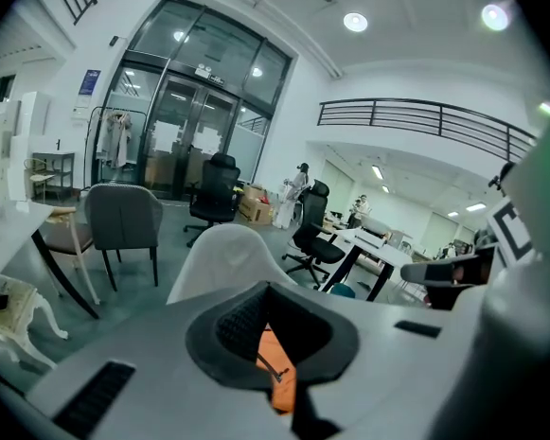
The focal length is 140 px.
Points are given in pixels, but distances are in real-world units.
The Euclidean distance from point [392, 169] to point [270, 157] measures 373 centimeters.
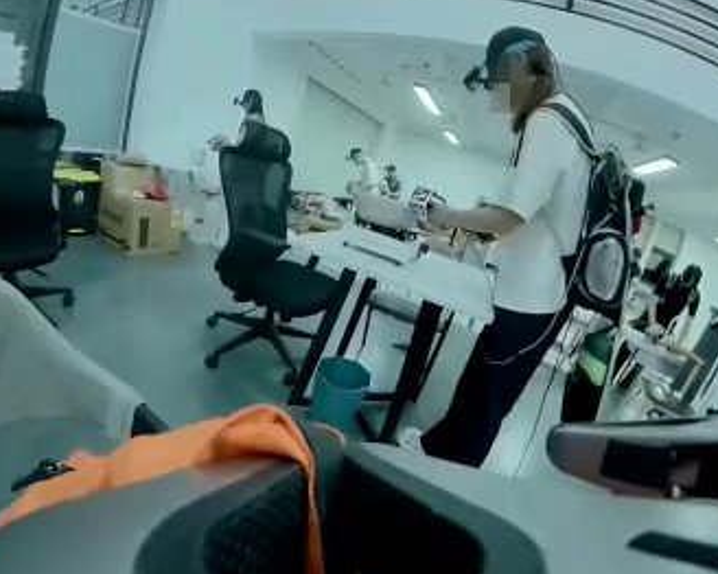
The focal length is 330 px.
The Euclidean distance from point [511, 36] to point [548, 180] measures 48 centimeters.
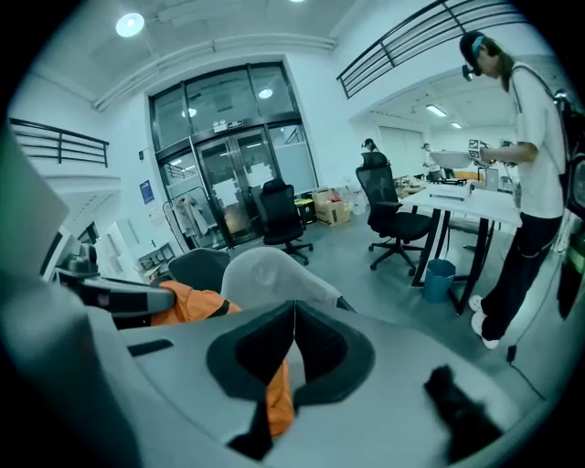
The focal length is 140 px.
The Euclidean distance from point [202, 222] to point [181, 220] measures 43 centimeters.
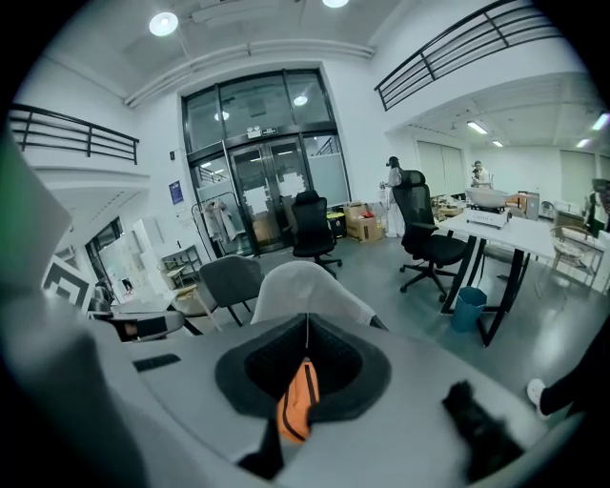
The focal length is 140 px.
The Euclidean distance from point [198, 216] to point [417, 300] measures 390 centimeters.
